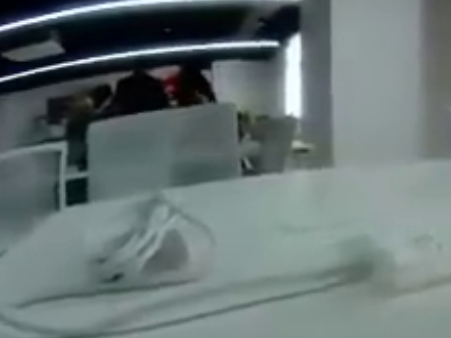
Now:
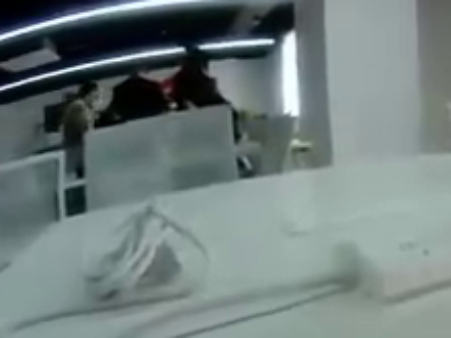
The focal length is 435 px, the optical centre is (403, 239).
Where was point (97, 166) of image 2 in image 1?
[100, 159]
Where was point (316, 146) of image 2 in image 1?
[317, 148]
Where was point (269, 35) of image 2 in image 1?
[274, 37]
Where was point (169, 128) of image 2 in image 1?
[173, 123]
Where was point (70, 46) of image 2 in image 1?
[76, 39]
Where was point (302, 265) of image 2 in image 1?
[306, 258]
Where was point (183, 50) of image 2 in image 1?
[188, 48]
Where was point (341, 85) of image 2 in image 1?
[344, 89]
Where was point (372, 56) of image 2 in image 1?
[376, 61]
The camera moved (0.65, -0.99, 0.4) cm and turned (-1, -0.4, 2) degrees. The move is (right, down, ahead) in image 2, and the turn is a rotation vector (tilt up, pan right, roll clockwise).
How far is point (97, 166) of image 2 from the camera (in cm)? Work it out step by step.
Same point in image 1: (100, 159)
Lens distortion: too large to triangulate
Depth by eye ≈ 96.9 cm
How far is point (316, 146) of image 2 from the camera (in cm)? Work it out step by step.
Same point in image 1: (317, 148)
Lens distortion: small
Without the rotation = (317, 148) rotated by (1, 0.4, -2) degrees = (317, 143)
Shift in y = 143 - 146 = -3 px, too small to triangulate
Depth by eye ≈ 294.3 cm
